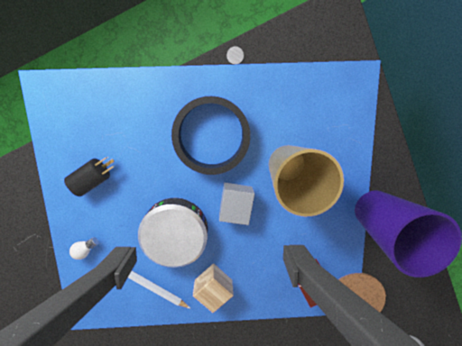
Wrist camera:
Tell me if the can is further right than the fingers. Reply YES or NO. NO
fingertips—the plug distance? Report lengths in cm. 23.5
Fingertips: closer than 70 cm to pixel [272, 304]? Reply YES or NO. YES
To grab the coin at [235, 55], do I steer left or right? right
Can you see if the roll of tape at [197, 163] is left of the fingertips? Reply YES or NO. YES
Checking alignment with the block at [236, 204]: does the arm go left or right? right
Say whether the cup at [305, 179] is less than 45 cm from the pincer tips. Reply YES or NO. YES
